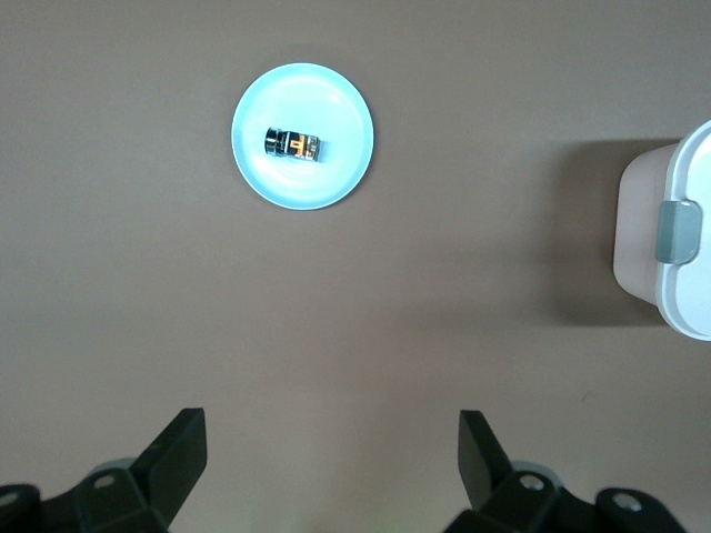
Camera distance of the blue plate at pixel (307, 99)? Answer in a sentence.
Measured from the camera, the blue plate at pixel (307, 99) is 56.4 cm away.
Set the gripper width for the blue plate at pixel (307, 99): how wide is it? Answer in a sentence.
The span of the blue plate at pixel (307, 99) from edge to edge is 18.5 cm.
